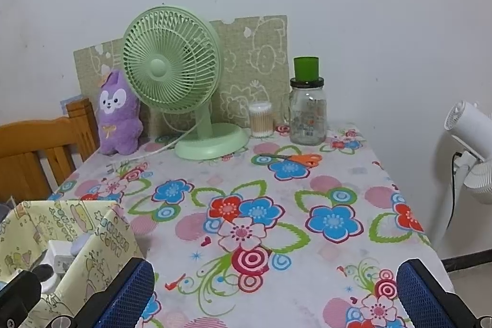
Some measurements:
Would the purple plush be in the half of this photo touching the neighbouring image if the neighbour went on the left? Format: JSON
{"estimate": "yes"}

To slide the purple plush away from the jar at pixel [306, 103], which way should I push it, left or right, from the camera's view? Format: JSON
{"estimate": "left"}

